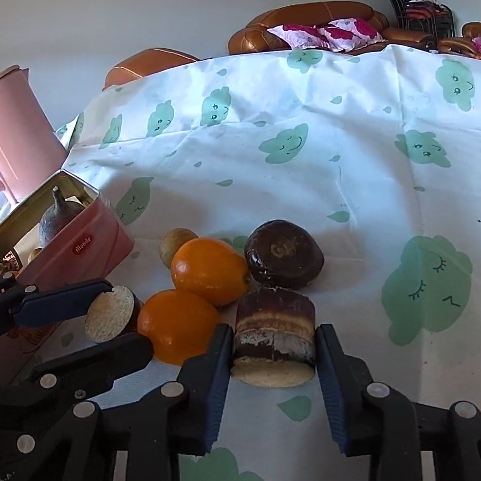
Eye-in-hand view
If the dark purple fruit near x=283, y=255 and the orange near x=175, y=319 traded places, would the orange near x=175, y=319 then be on the left or right of the dark purple fruit near x=283, y=255 in the photo?
right
Camera's view: is rightward or leftward the way to push the dark purple fruit near x=283, y=255 so it ends up touching the orange near x=175, y=319?
leftward
